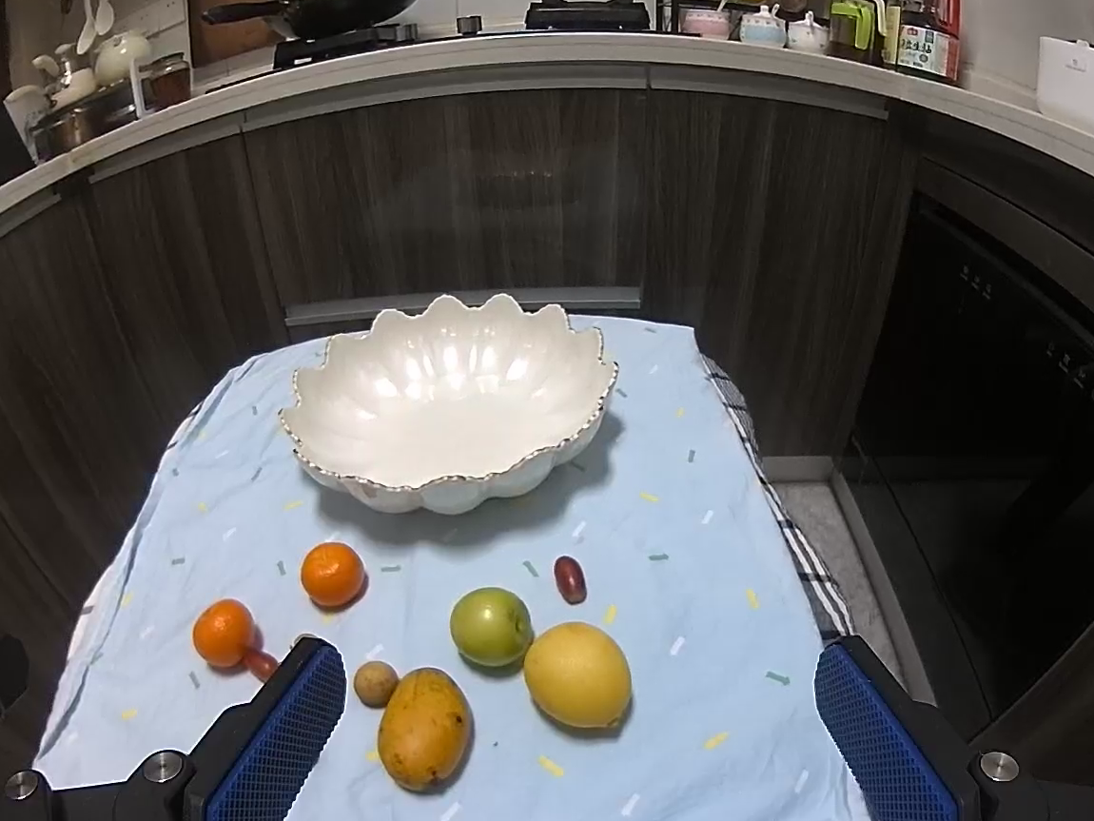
Looking through the camera, which side of the mandarin @ 331,575 does the small red grape @ 568,577 not sit on, left or right? Left.
If every pixel's x is replaced by the image width minus x, which side of the yellow lemon does the mandarin @ 331,575 land on, left or right? Right.
